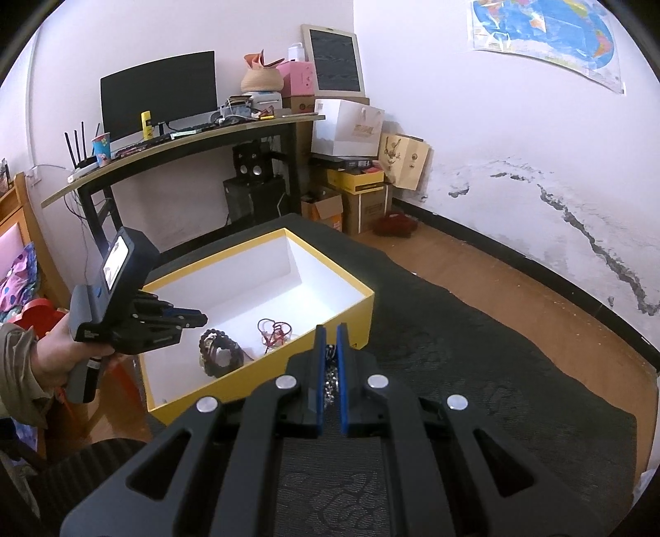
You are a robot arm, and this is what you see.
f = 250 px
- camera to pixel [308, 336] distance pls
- Close to 27.5 centimeters.
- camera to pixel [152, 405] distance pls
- Close to 18.9 centimeters.
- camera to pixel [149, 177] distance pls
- Close to 105.4 centimeters.
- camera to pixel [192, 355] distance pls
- Close to 36.0 centimeters.
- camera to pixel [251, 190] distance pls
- Close to 113.1 centimeters.
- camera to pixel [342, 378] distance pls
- Close to 8.7 centimeters.
